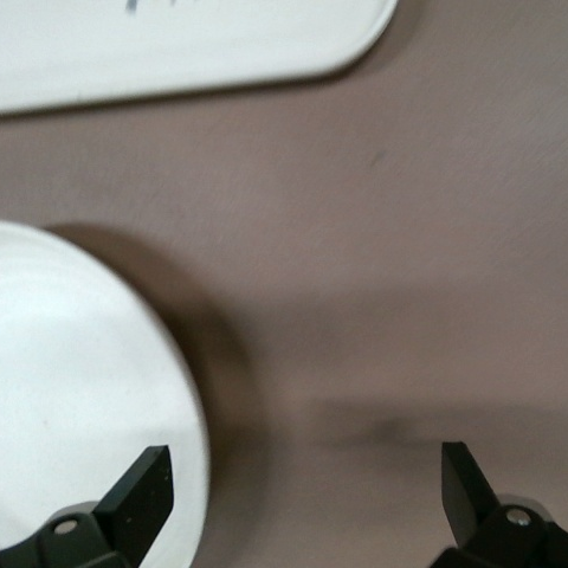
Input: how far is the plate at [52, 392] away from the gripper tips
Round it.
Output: about 14 centimeters
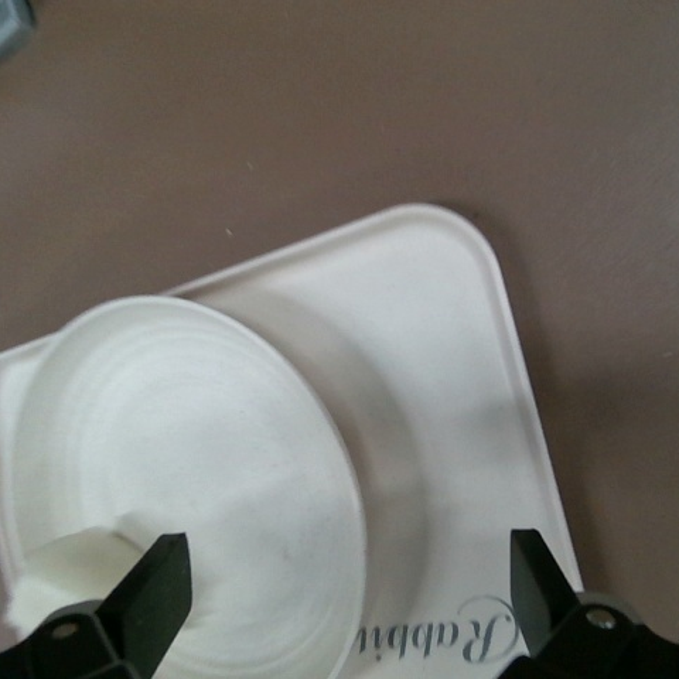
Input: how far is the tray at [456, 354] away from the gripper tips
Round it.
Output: about 9 centimeters
